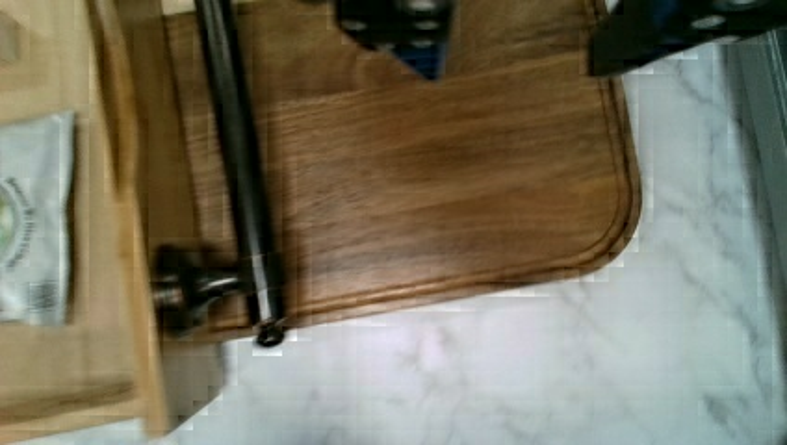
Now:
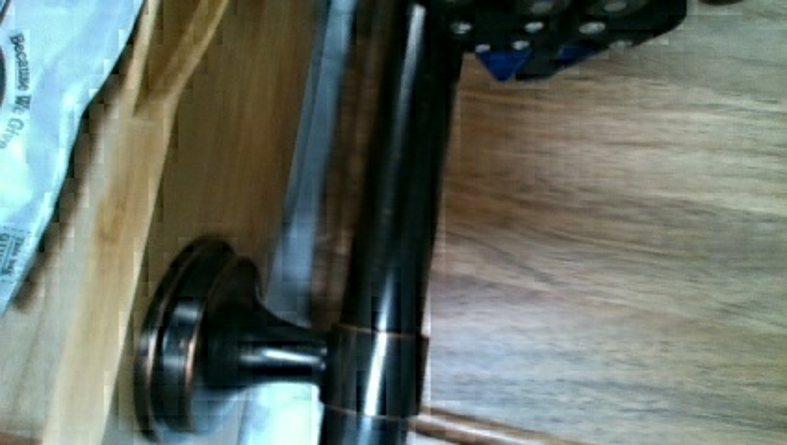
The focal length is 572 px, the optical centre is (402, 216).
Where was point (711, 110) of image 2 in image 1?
hidden
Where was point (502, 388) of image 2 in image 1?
hidden
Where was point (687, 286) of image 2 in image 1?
hidden
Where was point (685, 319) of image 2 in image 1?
hidden
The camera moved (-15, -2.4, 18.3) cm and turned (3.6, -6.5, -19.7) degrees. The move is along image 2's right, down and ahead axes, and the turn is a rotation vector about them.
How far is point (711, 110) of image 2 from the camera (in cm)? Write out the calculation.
Match in image 1: hidden, so can't triangulate
Depth by eye ≈ 21.5 cm
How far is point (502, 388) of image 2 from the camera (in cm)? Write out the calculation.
Match in image 1: hidden, so can't triangulate
Depth by eye ≈ 20.3 cm
